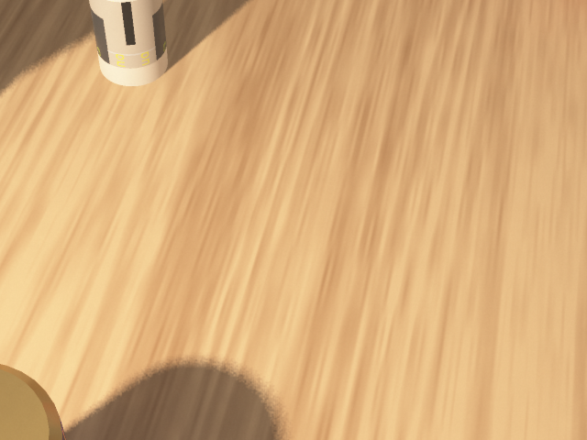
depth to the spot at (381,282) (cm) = 53.6
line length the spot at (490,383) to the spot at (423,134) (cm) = 17.5
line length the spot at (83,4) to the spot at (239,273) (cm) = 25.0
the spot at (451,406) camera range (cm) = 48.9
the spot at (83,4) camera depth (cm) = 67.5
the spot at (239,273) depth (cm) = 53.7
